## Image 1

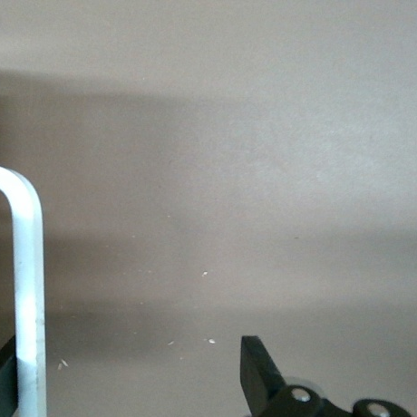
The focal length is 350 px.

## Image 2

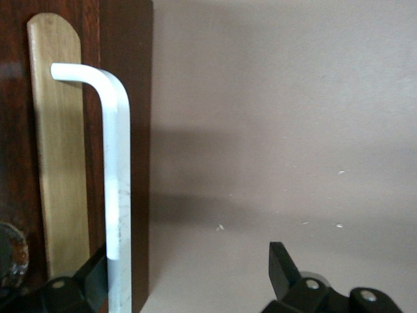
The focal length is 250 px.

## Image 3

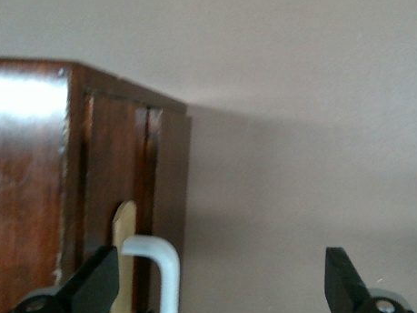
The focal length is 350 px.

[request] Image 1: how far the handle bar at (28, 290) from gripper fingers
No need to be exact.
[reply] 0.07 metres
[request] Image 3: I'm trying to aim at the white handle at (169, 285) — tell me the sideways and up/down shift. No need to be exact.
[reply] 0.03 metres left; 0.03 metres down
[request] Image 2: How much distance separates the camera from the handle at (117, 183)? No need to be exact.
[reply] 0.12 metres
